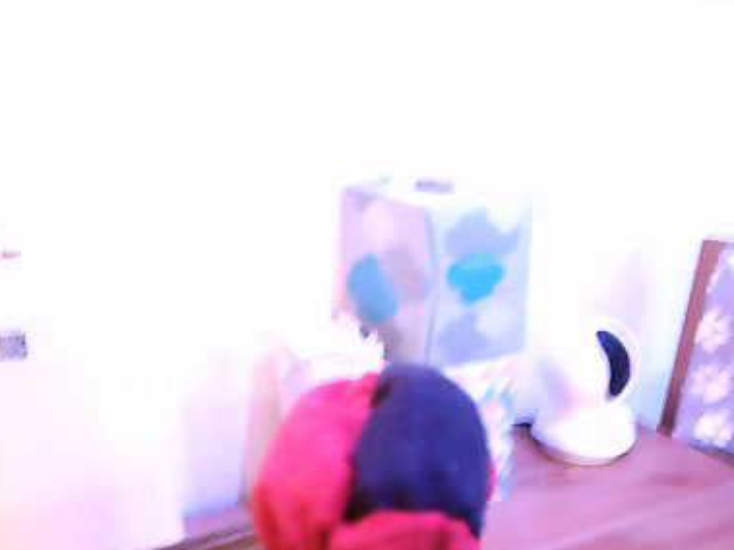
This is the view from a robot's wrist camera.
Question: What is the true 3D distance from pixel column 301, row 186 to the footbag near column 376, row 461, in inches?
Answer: 20.8 in.

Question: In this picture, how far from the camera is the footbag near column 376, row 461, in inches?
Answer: 4.1 in.

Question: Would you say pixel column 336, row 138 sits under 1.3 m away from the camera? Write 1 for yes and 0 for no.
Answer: 1

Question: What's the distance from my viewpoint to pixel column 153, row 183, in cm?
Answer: 56.7 cm.

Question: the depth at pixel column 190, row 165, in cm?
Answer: 57.7 cm.

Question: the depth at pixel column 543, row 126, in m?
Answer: 0.726 m.

